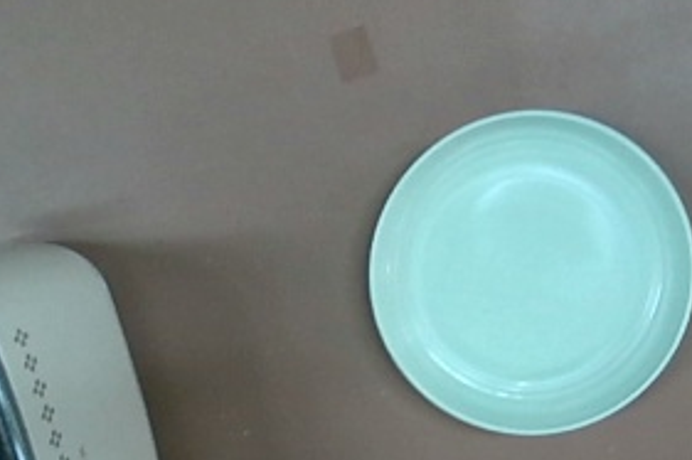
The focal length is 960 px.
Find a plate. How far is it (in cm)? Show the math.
Location: (535, 252)
Edge pixels: (533, 111), (533, 434)
Span in the image = 434 - 111 = 323 px
True span ≈ 19.8 cm
Depth = focal length × true span / span in the image = 960 × 19.8 / 323 = 58.8 cm
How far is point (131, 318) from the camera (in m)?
0.609
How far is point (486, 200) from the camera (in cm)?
59.1
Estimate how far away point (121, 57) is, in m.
0.588
